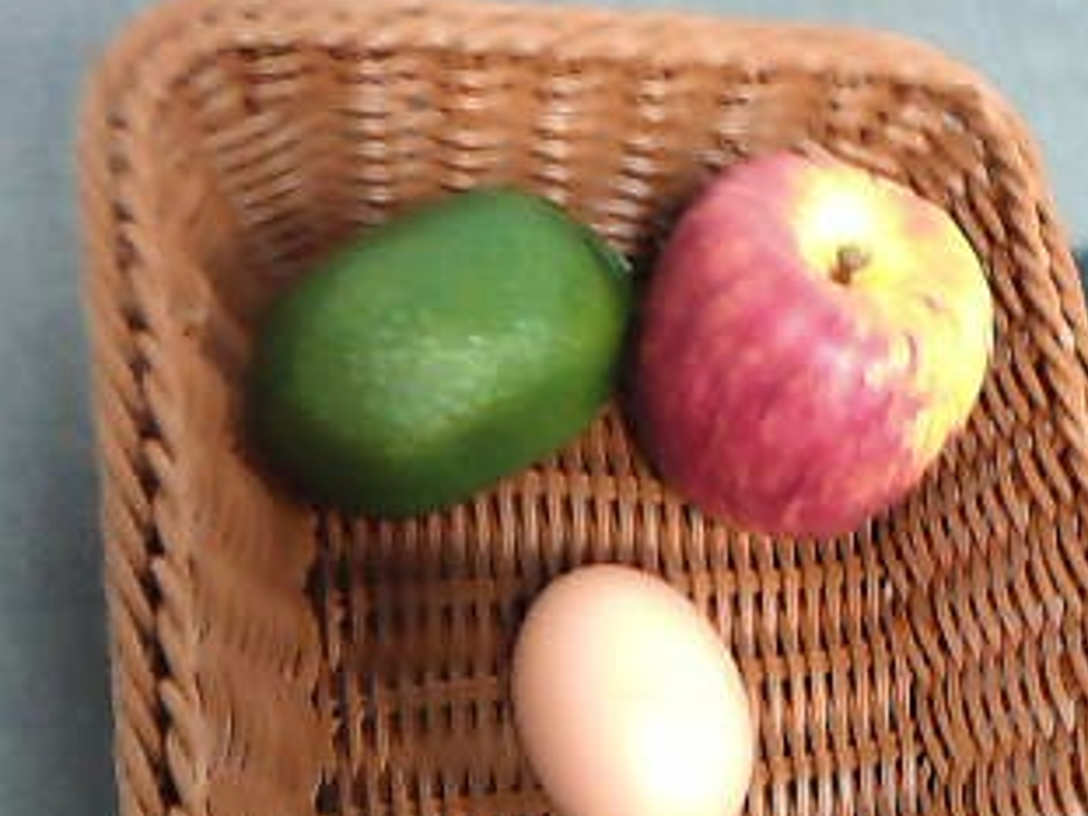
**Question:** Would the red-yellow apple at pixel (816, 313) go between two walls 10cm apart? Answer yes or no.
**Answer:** yes

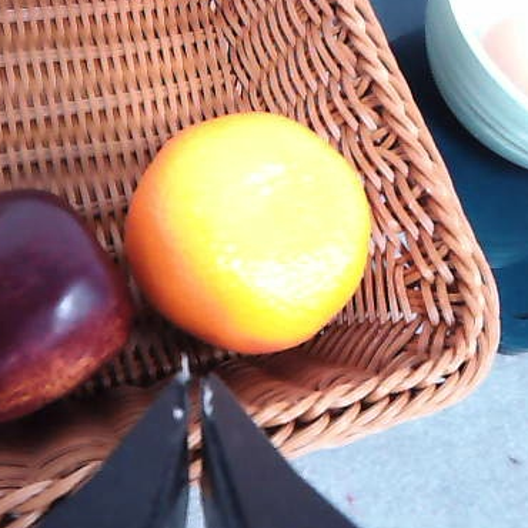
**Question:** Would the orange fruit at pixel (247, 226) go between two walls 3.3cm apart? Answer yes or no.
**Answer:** no

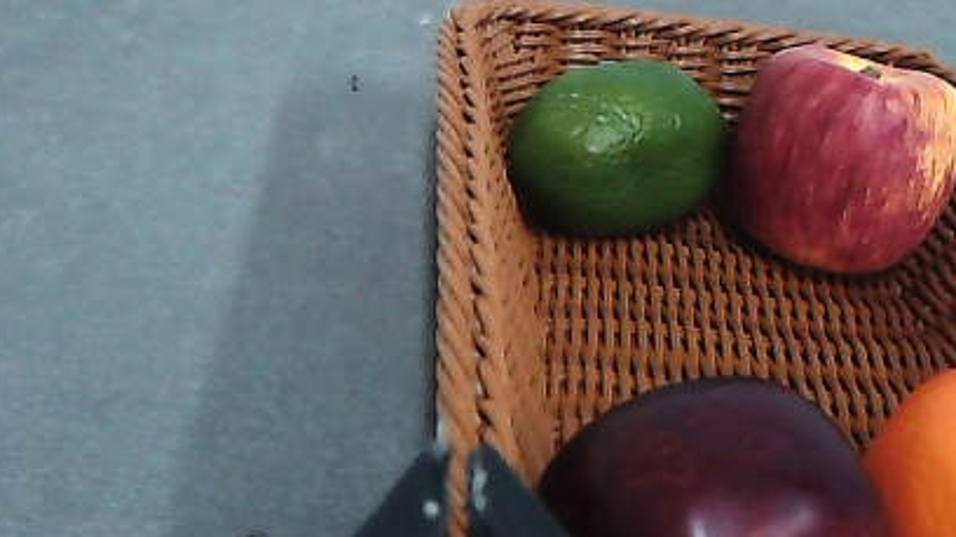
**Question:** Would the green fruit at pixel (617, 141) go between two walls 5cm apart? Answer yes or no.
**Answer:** no

